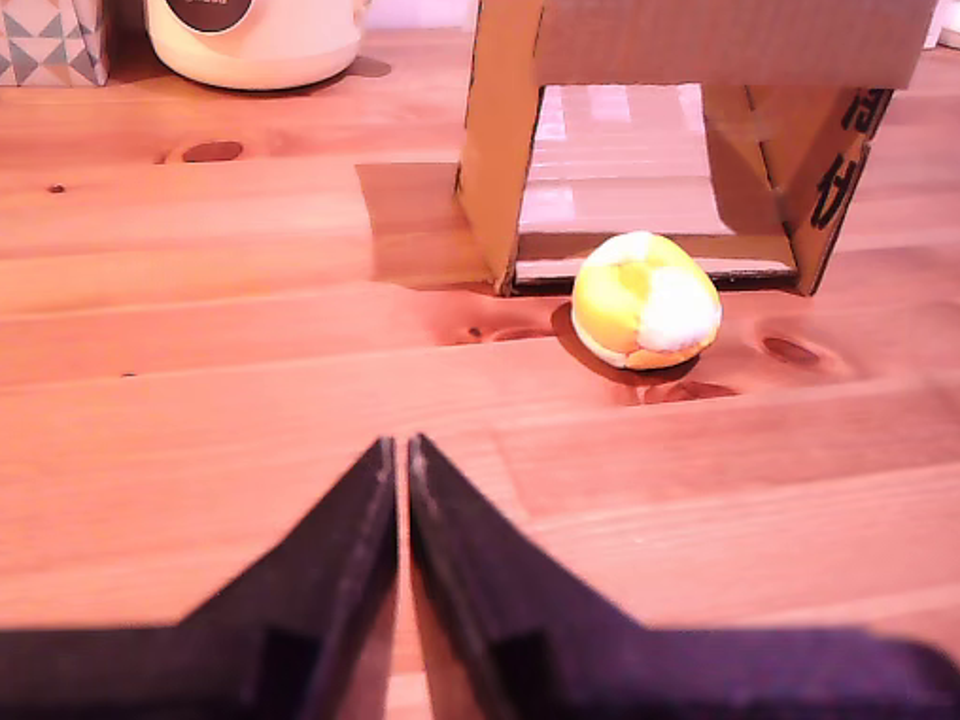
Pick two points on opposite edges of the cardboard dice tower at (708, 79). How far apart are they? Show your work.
Real size ≈ 17.5 cm
Edges: (475, 51), (888, 102)
Size in the image = √((888 - 475)² + (102 - 51)²) = 416 px
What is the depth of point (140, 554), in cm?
27.1
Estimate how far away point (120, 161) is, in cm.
48.9
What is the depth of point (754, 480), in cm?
30.5
